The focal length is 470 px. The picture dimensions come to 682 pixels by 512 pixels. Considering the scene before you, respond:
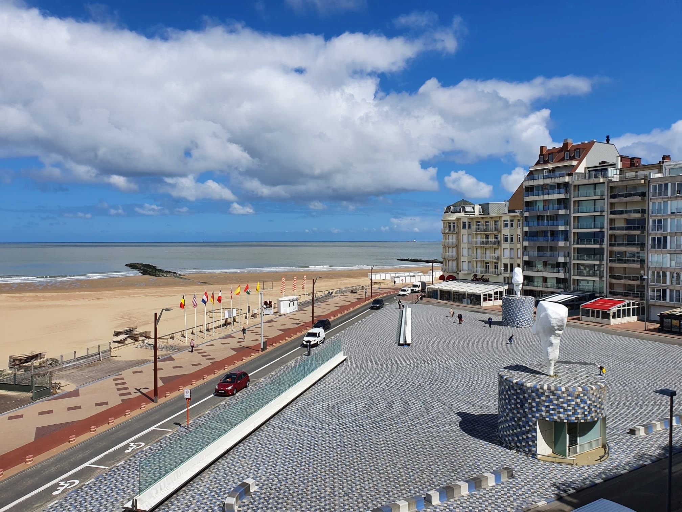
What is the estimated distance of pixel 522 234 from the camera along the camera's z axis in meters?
70.2

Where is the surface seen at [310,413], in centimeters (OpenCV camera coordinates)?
(-168, 873, 2606)

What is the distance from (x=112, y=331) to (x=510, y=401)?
51.5 metres

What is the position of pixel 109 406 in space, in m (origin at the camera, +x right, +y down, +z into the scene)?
(-14.81, 9.59, 30.11)

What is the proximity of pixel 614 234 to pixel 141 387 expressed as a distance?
5564 cm

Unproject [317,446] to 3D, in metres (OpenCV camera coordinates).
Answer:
(-1.10, 8.81, 21.81)

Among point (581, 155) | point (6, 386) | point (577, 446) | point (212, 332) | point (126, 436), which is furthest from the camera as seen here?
point (581, 155)

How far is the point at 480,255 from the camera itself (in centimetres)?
7869

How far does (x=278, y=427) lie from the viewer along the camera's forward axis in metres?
24.3

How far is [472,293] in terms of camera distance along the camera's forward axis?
2749 inches

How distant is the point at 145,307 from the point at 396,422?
6229 cm

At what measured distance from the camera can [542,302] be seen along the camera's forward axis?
74.2 feet

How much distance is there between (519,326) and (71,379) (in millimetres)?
42441

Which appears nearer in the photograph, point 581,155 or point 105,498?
point 105,498

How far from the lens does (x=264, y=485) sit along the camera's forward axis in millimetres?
18328

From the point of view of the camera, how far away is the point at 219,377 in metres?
35.6

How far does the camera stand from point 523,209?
71.6 metres

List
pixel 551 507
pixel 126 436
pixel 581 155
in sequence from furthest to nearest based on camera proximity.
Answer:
pixel 581 155, pixel 126 436, pixel 551 507

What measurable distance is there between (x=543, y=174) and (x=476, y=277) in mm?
20092

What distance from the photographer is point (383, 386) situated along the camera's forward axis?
30.5 meters

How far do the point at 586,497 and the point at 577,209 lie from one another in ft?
174

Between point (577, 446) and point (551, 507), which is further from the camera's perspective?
point (577, 446)

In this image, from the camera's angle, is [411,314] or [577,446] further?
[411,314]
